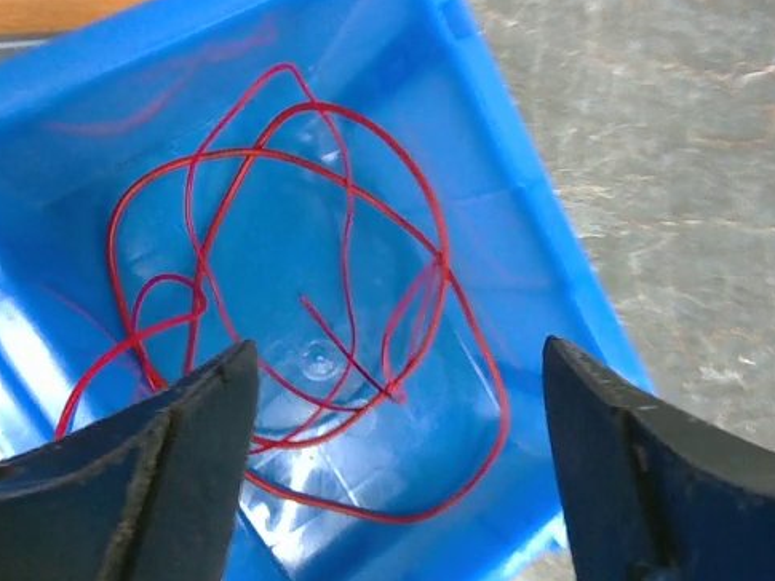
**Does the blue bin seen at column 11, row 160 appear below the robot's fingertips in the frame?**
no

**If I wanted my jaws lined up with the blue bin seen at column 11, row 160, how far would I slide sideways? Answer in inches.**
4.0 inches to the left

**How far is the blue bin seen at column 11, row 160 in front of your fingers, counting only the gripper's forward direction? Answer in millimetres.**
49 millimetres

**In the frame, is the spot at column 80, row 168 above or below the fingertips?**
above

